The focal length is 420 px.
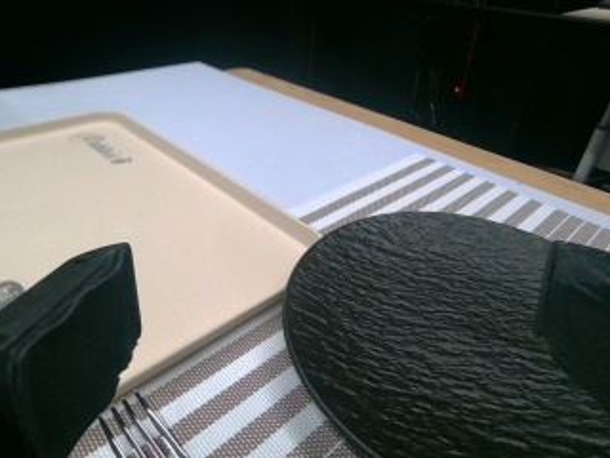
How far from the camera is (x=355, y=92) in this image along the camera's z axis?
180.3 cm

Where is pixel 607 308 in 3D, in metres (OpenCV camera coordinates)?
(0.051, 0.013, 0.070)

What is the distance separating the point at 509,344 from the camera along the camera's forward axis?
226 mm

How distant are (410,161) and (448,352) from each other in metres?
0.265

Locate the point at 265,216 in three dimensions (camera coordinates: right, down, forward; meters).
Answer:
(-0.031, -0.010, 0.329)

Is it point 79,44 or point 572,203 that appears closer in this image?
point 572,203

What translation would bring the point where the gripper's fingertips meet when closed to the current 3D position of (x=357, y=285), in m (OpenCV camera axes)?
(0.025, 0.028, 0.144)

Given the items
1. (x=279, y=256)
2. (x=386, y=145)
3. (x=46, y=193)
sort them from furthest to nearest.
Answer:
(x=386, y=145) > (x=46, y=193) > (x=279, y=256)

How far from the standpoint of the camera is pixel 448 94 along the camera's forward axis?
1727mm

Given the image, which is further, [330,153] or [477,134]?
[477,134]

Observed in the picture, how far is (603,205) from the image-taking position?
0.412 meters

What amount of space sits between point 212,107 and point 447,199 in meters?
0.338

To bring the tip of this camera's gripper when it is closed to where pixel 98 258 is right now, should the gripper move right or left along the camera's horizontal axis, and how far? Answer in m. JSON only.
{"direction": "left", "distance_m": 0.048}

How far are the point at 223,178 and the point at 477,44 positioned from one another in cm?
159.3

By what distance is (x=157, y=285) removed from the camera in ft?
0.860

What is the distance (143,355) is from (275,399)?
0.074m

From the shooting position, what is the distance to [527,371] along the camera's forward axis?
21.2cm

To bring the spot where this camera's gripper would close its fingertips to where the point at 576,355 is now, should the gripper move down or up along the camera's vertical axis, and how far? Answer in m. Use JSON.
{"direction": "down", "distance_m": 0.017}

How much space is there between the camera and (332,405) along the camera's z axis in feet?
0.583

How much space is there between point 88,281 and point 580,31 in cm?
127.4

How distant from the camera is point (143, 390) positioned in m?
0.202

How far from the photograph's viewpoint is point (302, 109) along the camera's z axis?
562 millimetres

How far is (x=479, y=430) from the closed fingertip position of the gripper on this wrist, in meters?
0.128

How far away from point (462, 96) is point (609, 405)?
72.62 inches

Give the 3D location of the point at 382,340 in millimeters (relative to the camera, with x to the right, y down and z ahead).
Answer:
(41, 60, 223)

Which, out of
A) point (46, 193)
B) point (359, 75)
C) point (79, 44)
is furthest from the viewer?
point (359, 75)

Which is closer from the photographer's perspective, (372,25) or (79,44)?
(79,44)
